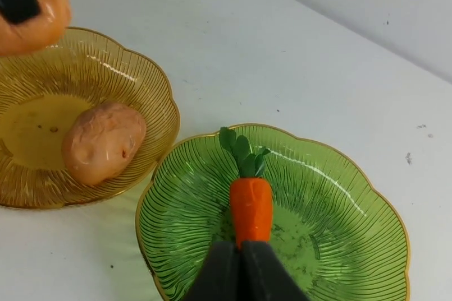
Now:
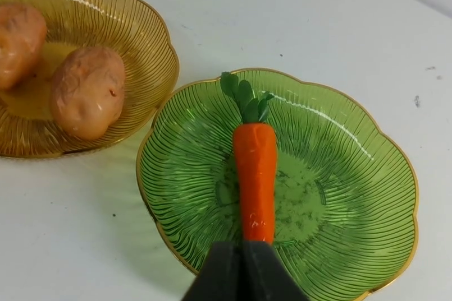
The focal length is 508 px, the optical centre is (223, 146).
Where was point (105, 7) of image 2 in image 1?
[111, 62]
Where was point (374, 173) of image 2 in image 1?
[367, 229]
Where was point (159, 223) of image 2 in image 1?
[156, 276]
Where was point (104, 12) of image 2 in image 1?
[110, 67]
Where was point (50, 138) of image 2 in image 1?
[53, 188]
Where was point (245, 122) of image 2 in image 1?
[242, 176]
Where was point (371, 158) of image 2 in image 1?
[364, 214]
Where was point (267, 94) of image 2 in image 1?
[264, 149]
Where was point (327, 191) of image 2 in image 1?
[321, 246]
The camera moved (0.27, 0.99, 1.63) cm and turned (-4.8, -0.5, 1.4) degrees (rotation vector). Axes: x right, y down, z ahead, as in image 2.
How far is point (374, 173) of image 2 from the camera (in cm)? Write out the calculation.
In image 1: (367, 229)
Lens distortion: small
With the camera's turn undone = (367, 229) rotated by (4.8, 0.5, -1.4) degrees = (372, 182)
Shift in y = 182 - 173 = 9 px, too small to triangulate
Depth by eye ≈ 48.9 cm
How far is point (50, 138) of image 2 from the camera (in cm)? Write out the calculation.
In image 1: (53, 188)
Lens distortion: small
With the camera's turn undone = (53, 188) rotated by (4.8, 0.5, -1.4) degrees = (59, 149)
Shift in y = 149 - 138 = 11 px
Pixels from centre = 149 - 146 = 3 px
Depth = (focal length · move down - pixels from centre · move ahead) / shift = (508 · 0.99 - 3 · 1.63) / 11 = (502.92 - 4.89) / 11 = 498.03 / 11 = 45.3 cm
